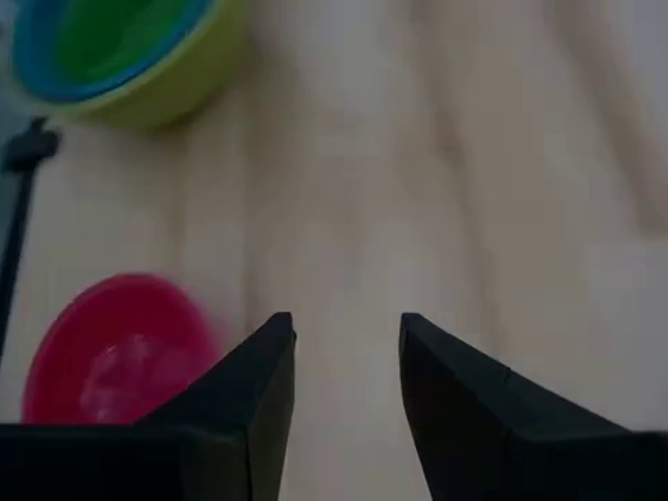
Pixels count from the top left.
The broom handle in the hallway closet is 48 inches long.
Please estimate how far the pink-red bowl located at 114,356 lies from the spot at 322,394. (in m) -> 0.123
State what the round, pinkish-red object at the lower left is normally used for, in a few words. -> Holding food
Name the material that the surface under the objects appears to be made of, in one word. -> Wood
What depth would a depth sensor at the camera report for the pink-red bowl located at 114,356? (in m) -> 0.254
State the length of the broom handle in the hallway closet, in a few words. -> 48 inches
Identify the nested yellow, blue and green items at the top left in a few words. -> A stack of bowls
